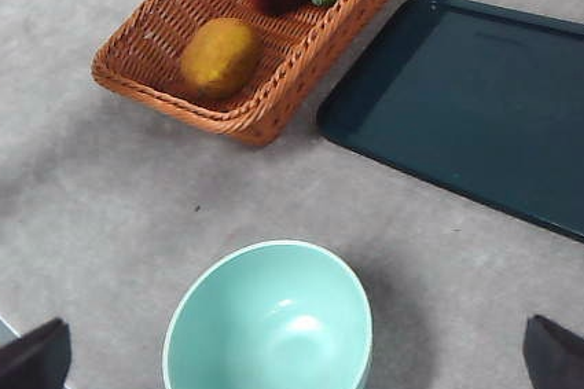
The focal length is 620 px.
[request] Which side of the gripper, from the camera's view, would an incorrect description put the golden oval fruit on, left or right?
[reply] right
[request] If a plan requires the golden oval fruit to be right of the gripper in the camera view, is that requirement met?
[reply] no
